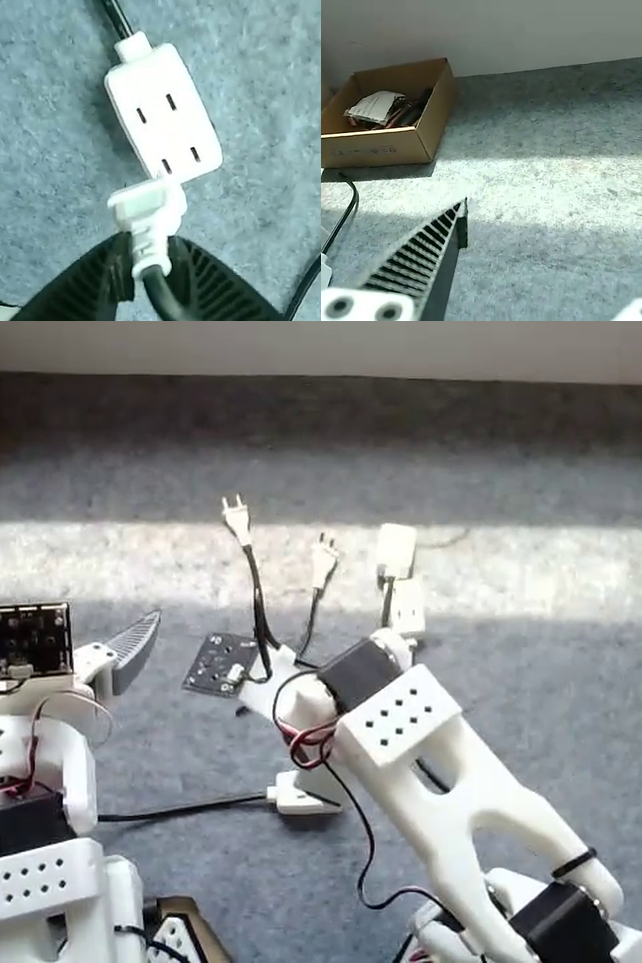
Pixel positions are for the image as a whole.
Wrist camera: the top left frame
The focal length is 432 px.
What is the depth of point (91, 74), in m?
0.169
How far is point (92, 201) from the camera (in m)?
0.193
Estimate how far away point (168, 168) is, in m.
0.167
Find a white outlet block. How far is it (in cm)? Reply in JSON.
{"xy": [163, 120], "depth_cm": 15.7}
